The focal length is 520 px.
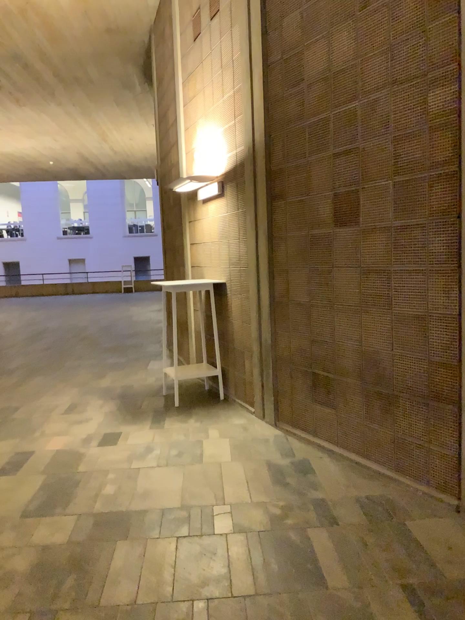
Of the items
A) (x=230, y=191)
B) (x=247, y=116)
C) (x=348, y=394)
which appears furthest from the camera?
(x=230, y=191)

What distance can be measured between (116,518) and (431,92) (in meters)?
2.84

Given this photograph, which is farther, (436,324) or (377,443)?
(377,443)

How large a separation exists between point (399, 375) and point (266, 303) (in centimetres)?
139

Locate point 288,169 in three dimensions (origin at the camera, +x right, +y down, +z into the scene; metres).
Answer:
(0.42, -0.99, 3.83)

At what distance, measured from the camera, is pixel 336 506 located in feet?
9.48

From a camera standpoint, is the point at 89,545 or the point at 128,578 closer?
the point at 128,578

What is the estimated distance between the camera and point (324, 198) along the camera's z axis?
351 cm

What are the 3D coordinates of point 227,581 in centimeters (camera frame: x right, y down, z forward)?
(-2, 122, 227)

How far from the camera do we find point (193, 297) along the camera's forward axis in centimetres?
489

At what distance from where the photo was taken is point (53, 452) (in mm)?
3799

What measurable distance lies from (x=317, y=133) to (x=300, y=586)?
2716 millimetres

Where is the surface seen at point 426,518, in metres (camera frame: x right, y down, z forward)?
(1.03, 1.14, 2.74)

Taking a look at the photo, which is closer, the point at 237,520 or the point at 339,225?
the point at 237,520

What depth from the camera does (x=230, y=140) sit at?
464cm

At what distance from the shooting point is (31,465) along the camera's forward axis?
142 inches

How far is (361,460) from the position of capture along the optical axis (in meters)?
3.39

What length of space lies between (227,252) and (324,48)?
198cm

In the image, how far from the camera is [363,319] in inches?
129

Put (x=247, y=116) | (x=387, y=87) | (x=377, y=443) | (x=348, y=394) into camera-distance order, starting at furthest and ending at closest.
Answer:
(x=247, y=116) > (x=348, y=394) > (x=377, y=443) > (x=387, y=87)

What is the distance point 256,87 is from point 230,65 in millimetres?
654

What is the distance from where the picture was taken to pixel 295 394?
399 centimetres

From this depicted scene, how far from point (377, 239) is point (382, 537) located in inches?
65.0
